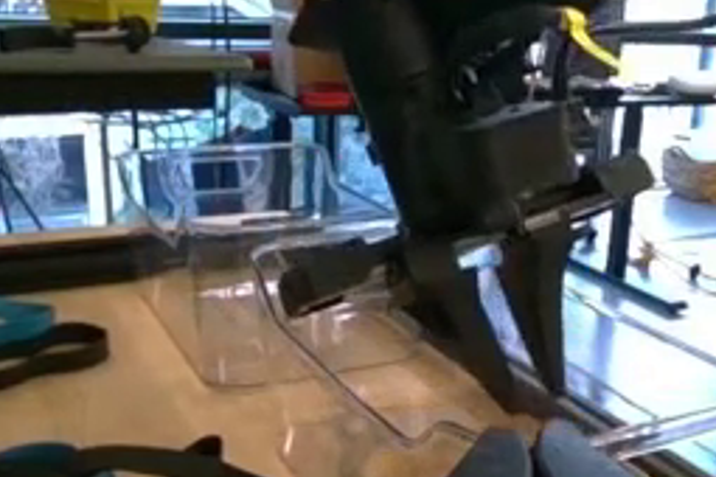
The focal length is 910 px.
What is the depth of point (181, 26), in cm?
331.0
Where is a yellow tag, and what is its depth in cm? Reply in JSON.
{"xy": [574, 15], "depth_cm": 39.4}
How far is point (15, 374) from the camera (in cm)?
54.8
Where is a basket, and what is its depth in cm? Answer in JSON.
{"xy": [80, 1], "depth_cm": 128.9}
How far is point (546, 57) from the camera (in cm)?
41.5
